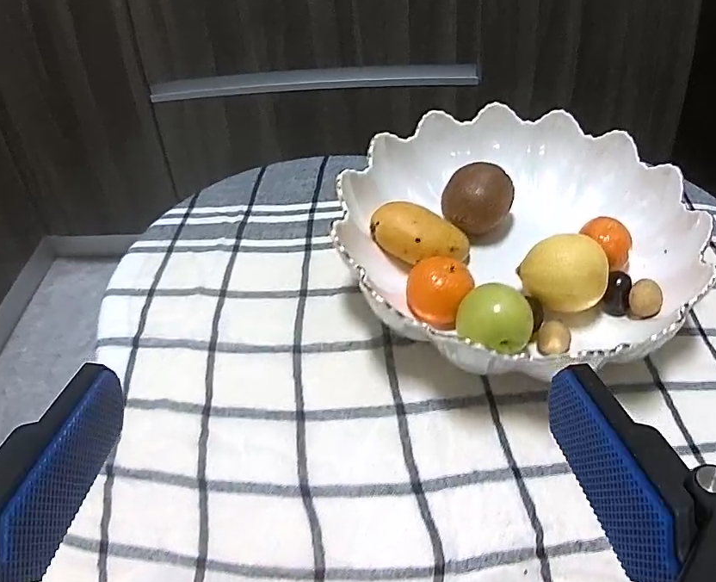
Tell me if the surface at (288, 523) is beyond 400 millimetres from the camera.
No
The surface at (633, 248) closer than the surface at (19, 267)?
Yes
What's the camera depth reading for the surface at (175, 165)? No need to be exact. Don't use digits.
Nine hundred seventy-one millimetres
